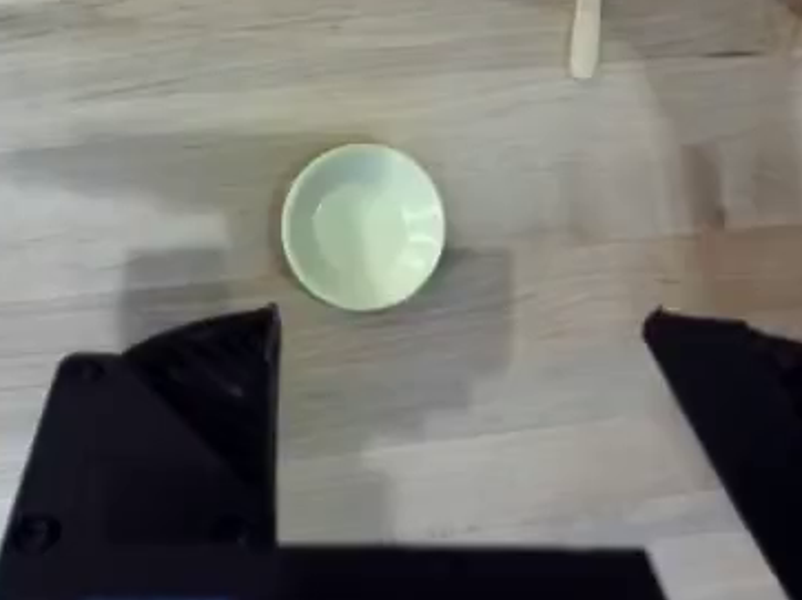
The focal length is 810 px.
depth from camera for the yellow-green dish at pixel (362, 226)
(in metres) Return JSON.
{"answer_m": 0.393}
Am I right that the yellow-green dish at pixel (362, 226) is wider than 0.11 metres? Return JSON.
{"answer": false}
